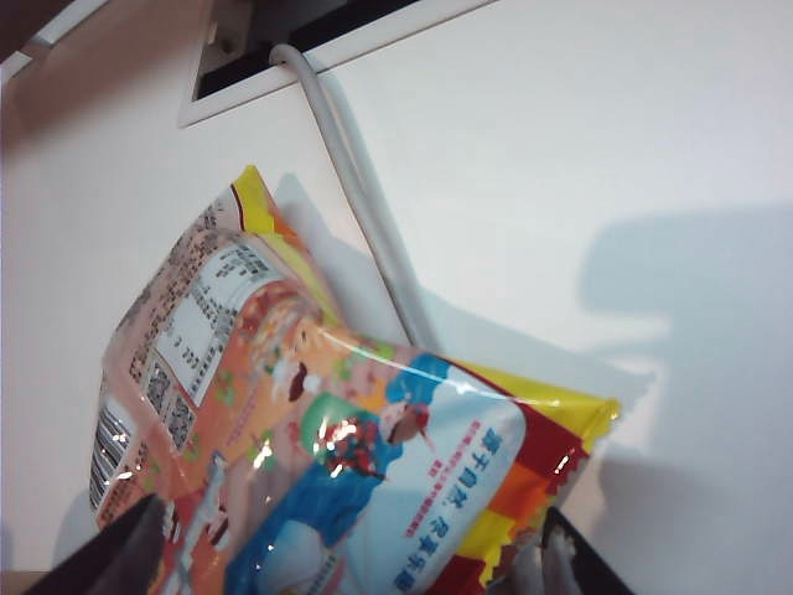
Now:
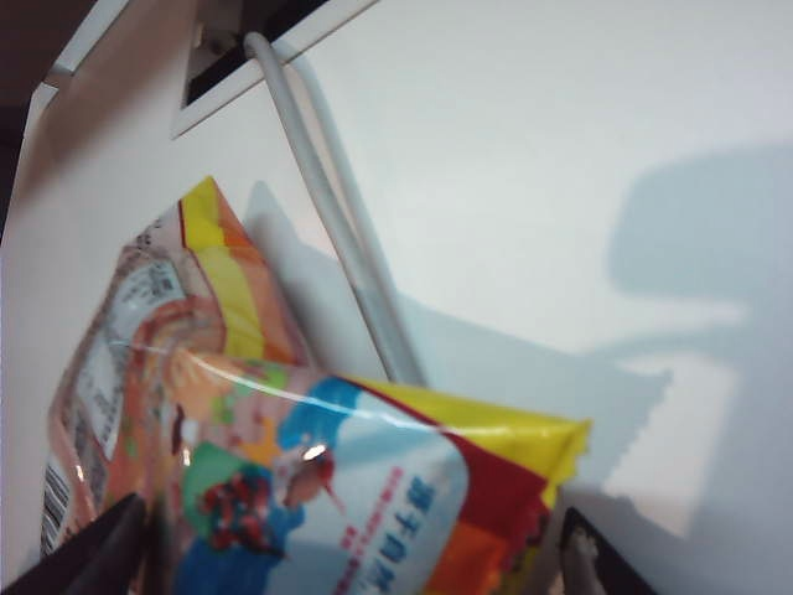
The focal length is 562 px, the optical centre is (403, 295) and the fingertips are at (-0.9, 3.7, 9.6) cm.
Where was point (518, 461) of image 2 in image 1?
[563, 424]
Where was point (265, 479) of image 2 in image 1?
[374, 423]
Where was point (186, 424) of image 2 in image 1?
[309, 378]
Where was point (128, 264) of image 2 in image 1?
[207, 243]
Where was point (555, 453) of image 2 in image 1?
[587, 420]
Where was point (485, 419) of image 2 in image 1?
[542, 393]
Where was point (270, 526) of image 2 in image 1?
[376, 457]
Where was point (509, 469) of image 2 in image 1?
[557, 428]
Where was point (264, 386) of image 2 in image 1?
[375, 355]
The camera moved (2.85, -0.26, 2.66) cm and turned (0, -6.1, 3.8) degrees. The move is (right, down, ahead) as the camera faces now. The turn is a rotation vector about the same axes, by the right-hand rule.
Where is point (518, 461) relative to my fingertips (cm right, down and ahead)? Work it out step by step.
In image 1: (563, 424)
Lens distortion: small
With the camera's turn undone = (563, 424) rotated by (0, 6.1, -3.8) degrees = (639, 416)
Shift in x = 639 - 518 = 121 px
Pixels from centre = 639 - 403 = 236 px
Depth = (focal length * move right - pixels from centre * move ahead) / shift = (562 * 2.85 - 236 * 2.66) / 121 = (1601.7 - 627.76) / 121 = 973.94 / 121 = 8.0 cm
Right of the camera = (x - centre x) * depth / focal length = (518 - 403) * 8.0 / 562 = 1.6 cm
Down from the camera = (y - centre y) * depth / focal length = (461 - 295) * 8.0 / 562 = 2.4 cm
From the fingertips = (right, down, depth) - fingertips = (1.6, 2.4, 8.0) - (-0.9, 3.7, 9.6) = (2.5, -1.3, -1.6) cm
Would closing now pinch that exact spot? no
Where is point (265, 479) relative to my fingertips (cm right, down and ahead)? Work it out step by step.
In image 1: (374, 423)
Lens distortion: small
With the camera's turn undone = (374, 423) rotated by (0, 6.1, -3.8) degrees = (442, 423)
Shift in x = 442 - 265 = 177 px
Pixels from centre = 442 - 403 = 39 px
Depth = (focal length * move right - pixels from centre * move ahead) / shift = (562 * 2.85 - 39 * 2.66) / 177 = (1601.7 - 103.74) / 177 = 1497.96 / 177 = 8.5 cm
Right of the camera = (x - centre x) * depth / focal length = (265 - 403) * 8.5 / 562 = -2.1 cm
Down from the camera = (y - centre y) * depth / focal length = (479 - 295) * 8.5 / 562 = 2.8 cm
From the fingertips = (right, down, depth) - fingertips = (-2.1, 2.8, 8.5) - (-0.9, 3.7, 9.6) = (-1.2, -0.9, -1.1) cm
Would closing now pinch that exact spot? maybe
